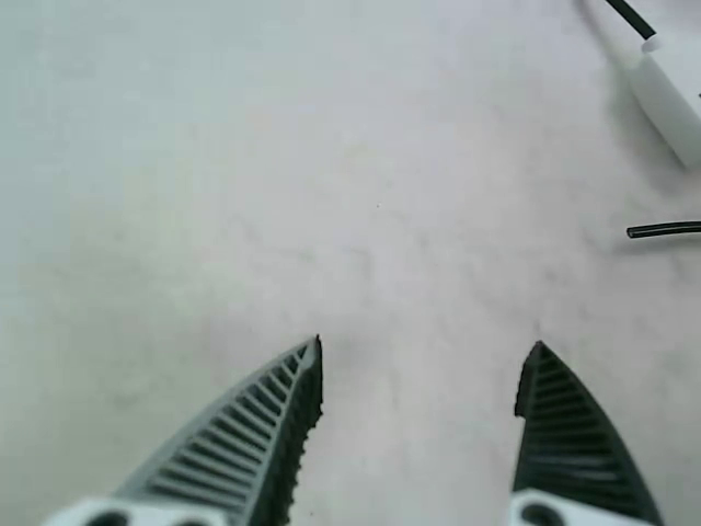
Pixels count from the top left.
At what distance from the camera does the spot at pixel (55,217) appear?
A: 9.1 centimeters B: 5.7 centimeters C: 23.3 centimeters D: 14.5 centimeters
C
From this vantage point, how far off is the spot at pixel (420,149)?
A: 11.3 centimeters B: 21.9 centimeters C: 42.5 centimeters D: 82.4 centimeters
B
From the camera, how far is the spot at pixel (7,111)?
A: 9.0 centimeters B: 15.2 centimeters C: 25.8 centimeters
C
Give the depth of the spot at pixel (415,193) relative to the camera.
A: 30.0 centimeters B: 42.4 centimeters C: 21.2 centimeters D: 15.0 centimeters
C
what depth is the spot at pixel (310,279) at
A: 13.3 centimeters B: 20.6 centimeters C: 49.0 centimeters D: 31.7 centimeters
B
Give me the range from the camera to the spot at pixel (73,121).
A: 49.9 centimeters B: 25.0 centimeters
B
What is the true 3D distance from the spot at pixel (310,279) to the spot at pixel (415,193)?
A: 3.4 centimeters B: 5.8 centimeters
B
